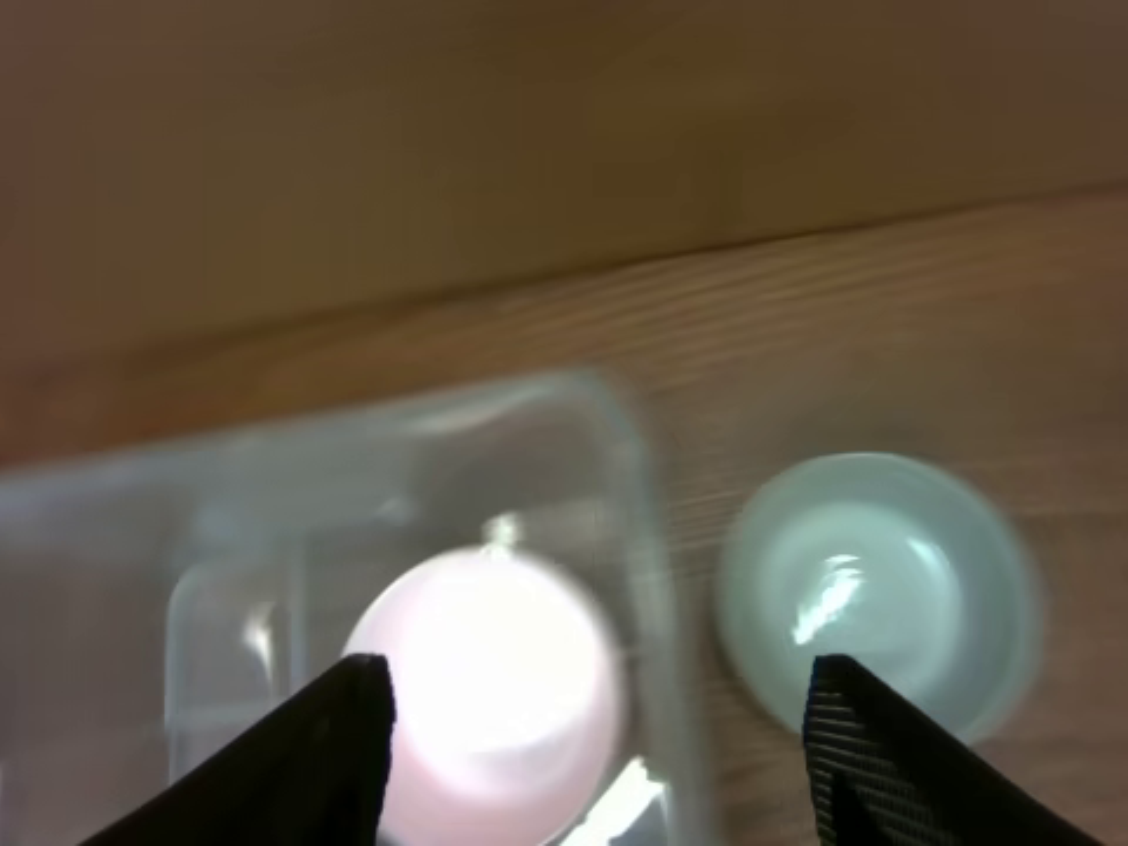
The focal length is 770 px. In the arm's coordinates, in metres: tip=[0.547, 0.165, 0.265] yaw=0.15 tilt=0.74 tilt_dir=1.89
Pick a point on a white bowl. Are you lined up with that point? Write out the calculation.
White bowl: pixel (877, 567)
Going straight down, the gripper lands at: (673, 668)
Offset right in the picture ≈ 0.095 m
Offset up in the picture ≈ 0.045 m
Picture right, in the arm's axes = (cos(yaw), sin(yaw)) = (cos(0.15), sin(0.15)) = (0.989, 0.149)
Picture up, in the arm's axes = (-sin(yaw), cos(yaw)) = (-0.149, 0.989)
Move = offset right × picture right + offset up × picture up = 0.095 × (0.989, 0.149) + 0.045 × (-0.149, 0.989) = (0.087, 0.059) m
Target = tip + move = (0.547, 0.165) + (0.087, 0.059) = (0.634, 0.224) m
Length of the move = √(0.087² + 0.059²) = 0.105 m
Lined up (within 0.02 m)? 0.105 ≥ 0.02, so no
